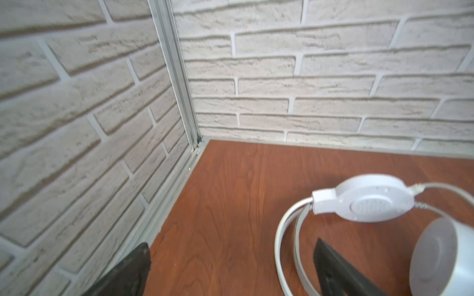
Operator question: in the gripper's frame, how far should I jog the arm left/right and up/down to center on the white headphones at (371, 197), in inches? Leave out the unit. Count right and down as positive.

+8.0, +2.9

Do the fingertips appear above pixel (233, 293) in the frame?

yes

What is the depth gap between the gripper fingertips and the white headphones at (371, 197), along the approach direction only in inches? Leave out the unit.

4.9

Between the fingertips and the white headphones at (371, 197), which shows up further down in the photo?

the fingertips

